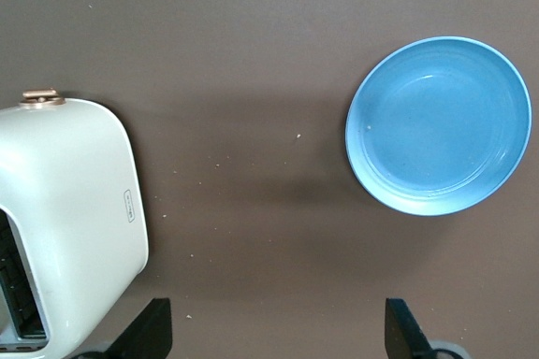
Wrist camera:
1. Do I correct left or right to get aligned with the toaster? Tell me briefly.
Easy: left.
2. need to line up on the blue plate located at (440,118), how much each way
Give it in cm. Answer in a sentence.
Shift 16.4 centimetres right and 9.7 centimetres up.
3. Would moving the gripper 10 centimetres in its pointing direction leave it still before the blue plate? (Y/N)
Y
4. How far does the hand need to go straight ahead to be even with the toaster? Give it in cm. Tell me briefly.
About 14.7 centimetres, forward only.
